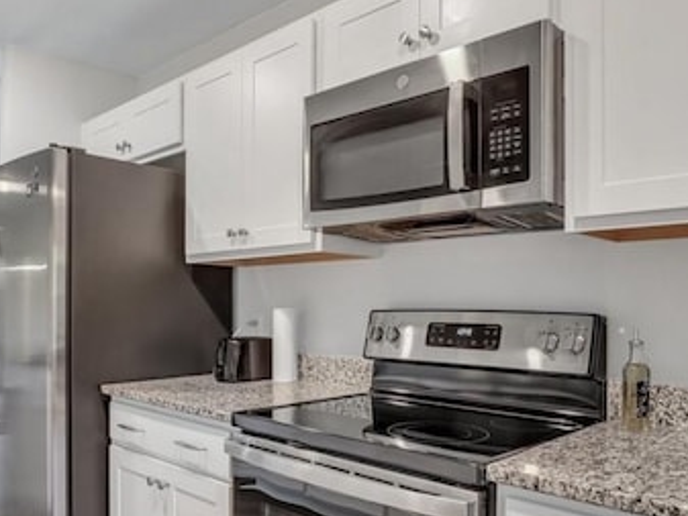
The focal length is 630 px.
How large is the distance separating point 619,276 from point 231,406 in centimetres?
115

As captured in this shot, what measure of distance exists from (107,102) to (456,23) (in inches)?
96.9

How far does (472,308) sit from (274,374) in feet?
2.85

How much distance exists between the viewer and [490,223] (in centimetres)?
182

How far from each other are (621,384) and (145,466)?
1.52 m

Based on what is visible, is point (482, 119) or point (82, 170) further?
point (82, 170)

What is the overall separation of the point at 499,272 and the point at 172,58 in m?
2.28

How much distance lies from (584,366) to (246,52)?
5.11 ft

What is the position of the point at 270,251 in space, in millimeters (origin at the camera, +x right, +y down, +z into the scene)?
(-260, -16, 2224)

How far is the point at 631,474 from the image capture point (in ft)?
3.68

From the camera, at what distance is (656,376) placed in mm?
1635

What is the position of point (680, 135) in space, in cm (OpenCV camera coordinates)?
(69, -25, 135)

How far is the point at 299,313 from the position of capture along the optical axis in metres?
2.58

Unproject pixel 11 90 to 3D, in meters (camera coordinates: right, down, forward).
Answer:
(-1.68, -0.83, 3.23)

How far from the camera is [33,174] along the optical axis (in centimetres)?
235

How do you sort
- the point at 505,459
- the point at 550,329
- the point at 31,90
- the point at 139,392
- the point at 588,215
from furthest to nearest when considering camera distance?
the point at 31,90, the point at 139,392, the point at 550,329, the point at 588,215, the point at 505,459

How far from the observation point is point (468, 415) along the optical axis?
1.82 m

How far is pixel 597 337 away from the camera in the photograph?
5.57 ft

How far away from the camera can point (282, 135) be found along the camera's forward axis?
218cm

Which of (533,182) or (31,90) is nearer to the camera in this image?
(533,182)

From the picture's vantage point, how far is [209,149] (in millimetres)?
2449

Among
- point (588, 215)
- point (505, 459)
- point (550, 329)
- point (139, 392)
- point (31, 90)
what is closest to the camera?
point (505, 459)

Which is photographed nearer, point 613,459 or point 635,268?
point 613,459
